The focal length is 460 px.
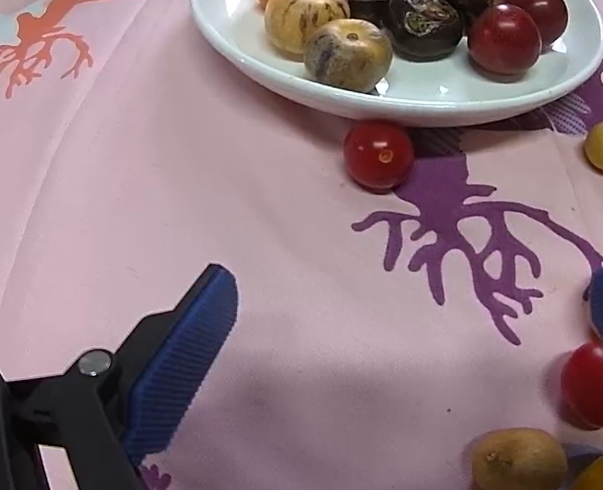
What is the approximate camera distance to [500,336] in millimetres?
157

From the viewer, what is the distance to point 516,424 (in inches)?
5.50

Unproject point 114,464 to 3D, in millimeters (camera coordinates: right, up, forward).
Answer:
(-30, -34, 61)

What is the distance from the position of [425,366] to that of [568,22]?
0.232 m

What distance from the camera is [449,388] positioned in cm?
14.9

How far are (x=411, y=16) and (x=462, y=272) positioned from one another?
0.136 m

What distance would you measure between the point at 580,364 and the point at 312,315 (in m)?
0.094

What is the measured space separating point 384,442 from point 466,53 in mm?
207

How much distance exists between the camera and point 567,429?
0.135m

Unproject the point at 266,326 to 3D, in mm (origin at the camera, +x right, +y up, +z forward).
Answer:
(-13, -29, 165)

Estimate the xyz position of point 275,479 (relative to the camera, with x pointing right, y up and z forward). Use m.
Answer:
(-0.012, -0.077, 0.137)

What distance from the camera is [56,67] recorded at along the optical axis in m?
0.245

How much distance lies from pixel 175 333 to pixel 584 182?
0.191m

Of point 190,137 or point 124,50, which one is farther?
point 124,50

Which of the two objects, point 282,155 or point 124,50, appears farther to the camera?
point 124,50

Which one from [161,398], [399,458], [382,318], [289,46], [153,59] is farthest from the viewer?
[153,59]

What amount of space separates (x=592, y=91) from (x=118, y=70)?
0.281 m

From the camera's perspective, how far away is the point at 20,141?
0.212 meters

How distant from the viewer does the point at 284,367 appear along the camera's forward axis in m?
0.157

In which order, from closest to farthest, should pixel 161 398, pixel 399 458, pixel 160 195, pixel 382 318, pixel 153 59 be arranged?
1. pixel 161 398
2. pixel 399 458
3. pixel 382 318
4. pixel 160 195
5. pixel 153 59

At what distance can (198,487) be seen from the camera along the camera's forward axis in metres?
0.136

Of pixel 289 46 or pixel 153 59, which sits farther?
pixel 153 59

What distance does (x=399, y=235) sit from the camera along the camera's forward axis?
18.1cm
